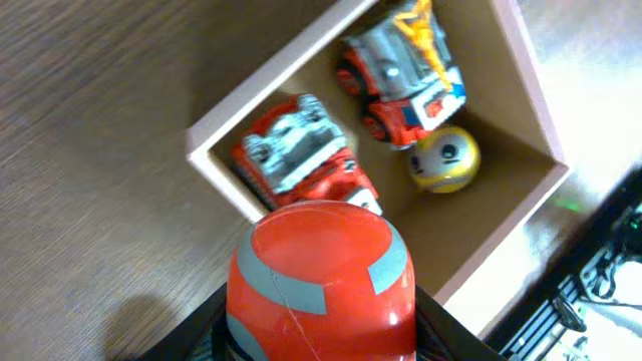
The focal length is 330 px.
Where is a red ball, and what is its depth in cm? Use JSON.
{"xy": [319, 281], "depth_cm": 6.9}
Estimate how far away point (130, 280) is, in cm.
24.3
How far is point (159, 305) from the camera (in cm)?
25.5
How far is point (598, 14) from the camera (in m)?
0.36
